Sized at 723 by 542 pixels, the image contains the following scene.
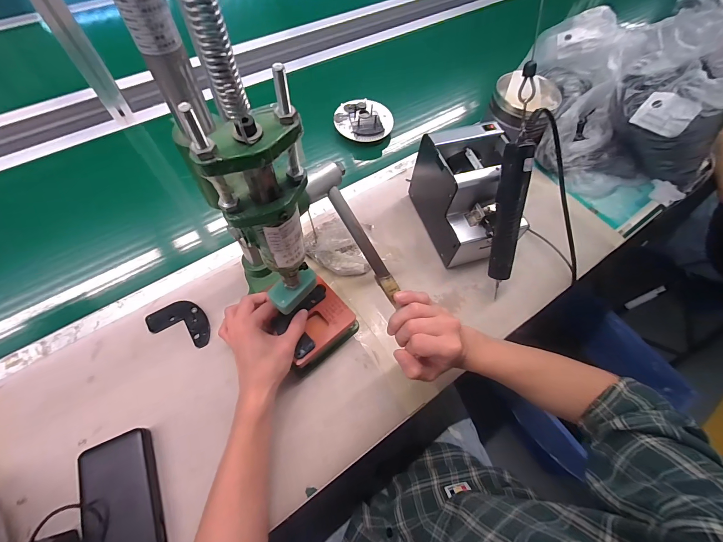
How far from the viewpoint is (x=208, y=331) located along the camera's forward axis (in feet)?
1.561

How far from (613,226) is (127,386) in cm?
85.2

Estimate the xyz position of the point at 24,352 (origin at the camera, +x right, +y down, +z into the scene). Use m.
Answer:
(-0.475, 0.115, 0.452)

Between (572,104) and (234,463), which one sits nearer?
(234,463)

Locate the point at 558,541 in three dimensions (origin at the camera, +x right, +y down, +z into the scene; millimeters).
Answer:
(170, 233, 276)

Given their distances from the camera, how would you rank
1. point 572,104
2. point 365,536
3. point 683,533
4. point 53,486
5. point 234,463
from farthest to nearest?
point 572,104
point 365,536
point 53,486
point 234,463
point 683,533

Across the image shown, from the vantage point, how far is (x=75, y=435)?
409 millimetres

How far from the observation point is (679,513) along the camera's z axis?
24.0cm

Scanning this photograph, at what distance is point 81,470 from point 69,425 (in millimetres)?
71

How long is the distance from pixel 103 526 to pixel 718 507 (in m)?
0.561

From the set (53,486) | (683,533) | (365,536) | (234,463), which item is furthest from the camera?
(365,536)

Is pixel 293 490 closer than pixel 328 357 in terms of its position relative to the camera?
Yes

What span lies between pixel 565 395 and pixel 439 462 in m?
0.291

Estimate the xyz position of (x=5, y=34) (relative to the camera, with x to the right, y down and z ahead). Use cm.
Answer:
(-146.2, -97.4, 131.8)

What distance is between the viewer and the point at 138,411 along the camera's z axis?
429 mm

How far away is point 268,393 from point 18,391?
35.9 cm

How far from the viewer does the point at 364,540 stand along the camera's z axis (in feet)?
1.649

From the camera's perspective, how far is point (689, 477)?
272 millimetres

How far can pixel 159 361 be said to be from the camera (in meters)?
0.458

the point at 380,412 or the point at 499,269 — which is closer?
the point at 380,412

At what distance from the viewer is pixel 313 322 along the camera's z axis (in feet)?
1.474

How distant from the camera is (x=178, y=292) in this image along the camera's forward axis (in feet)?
1.643

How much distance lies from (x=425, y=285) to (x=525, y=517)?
316 mm
